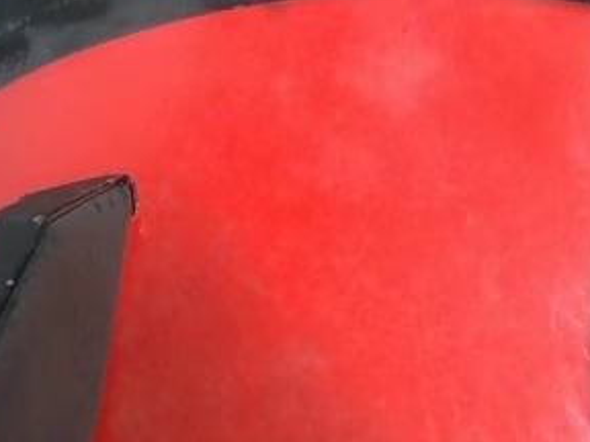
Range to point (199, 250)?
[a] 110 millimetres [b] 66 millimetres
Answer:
a
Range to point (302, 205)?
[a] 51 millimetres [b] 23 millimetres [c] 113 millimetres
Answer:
c
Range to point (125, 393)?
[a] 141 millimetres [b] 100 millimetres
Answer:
b
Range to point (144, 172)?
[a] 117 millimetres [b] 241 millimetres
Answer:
a
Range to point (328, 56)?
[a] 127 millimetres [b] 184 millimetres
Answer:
a
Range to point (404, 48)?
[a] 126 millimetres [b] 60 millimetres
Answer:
a
